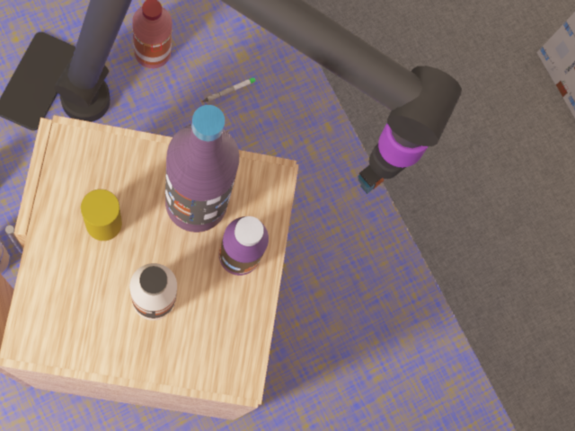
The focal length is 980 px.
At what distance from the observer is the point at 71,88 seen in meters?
1.480

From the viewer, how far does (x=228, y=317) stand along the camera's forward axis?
116.7 cm

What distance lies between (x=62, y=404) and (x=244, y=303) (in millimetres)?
464

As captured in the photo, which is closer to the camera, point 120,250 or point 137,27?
point 120,250

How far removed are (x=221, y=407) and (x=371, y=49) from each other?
500mm

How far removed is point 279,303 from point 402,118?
600 millimetres

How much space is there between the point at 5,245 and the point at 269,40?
1.824 ft

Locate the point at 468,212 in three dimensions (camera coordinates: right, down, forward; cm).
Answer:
(46.3, -0.8, 249.3)

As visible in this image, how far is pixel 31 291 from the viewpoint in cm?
114.5

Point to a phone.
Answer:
(34,81)

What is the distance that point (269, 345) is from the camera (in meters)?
1.165

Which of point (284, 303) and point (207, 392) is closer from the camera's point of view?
point (207, 392)

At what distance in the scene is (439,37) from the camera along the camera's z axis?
8.537 feet

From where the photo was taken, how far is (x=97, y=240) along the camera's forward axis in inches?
46.03

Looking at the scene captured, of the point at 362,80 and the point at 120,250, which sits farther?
the point at 120,250

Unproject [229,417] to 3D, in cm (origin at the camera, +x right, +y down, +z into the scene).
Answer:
(-8.5, 29.7, 144.1)

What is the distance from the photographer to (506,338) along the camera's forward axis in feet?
7.956

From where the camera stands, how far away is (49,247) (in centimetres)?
116.0
